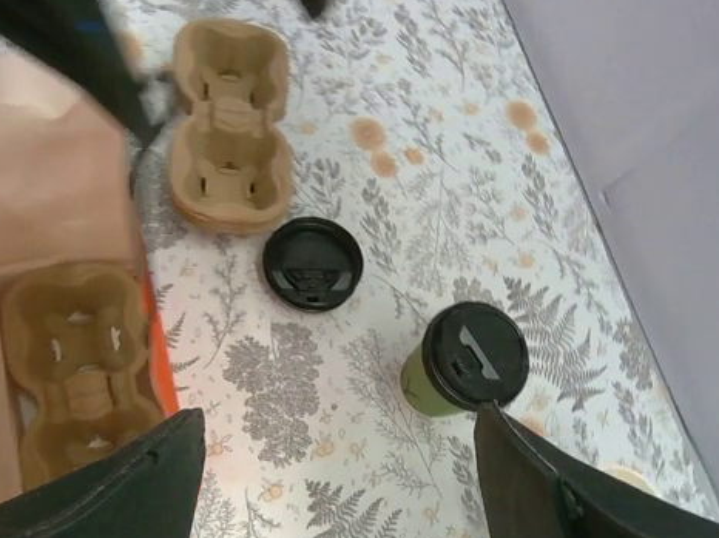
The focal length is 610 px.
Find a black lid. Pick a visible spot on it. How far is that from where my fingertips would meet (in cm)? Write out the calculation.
Where the fingertips would meet: pixel (340, 422), depth ≈ 14.9 cm
Black lid: pixel (312, 259), depth ≈ 57.2 cm
Ahead = object depth - fingertip depth = 57.2 - 14.9 = 42.3 cm
Right of the fingertips ≈ -3.0 cm
Down from the fingertips ≈ -9.9 cm
Total distance = √(ahead² + right² + down²) = √(42.3² + (-3.0)² + (-9.9)²) = 43.5 cm
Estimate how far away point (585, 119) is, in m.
0.711
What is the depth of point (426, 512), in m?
0.544
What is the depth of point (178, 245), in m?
0.558
